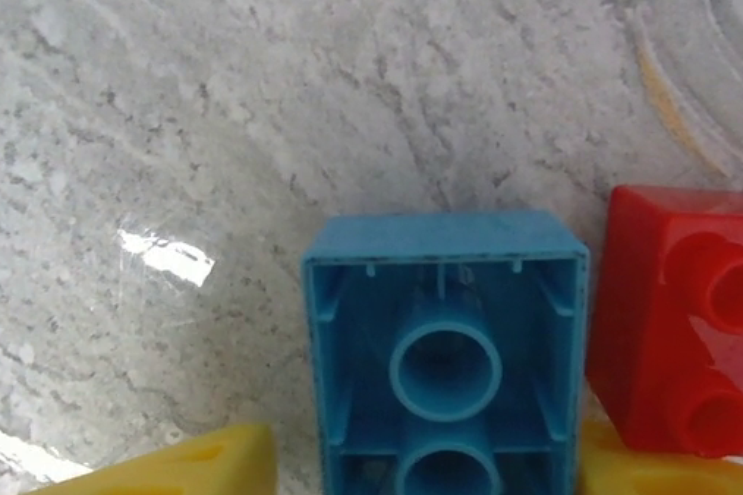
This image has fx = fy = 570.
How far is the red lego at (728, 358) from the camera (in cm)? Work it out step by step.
True size ≈ 3.4 cm
Edge pixels: (723, 455), (738, 193)
Apparent size = √((738 - 723)² + (455 - 193)²) = 262 px
Depth = focal length × true size / apparent size = 570 × 3.4 / 262 = 7.4 cm
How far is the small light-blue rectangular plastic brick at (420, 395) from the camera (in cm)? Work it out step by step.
True size ≈ 3.2 cm
Edge pixels: (317, 395), (579, 395)
Apparent size = 579 - 317 = 262 px
Depth = focal length × true size / apparent size = 570 × 3.2 / 262 = 7.0 cm
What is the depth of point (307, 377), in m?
0.093
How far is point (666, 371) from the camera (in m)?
0.071
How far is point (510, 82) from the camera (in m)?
0.080
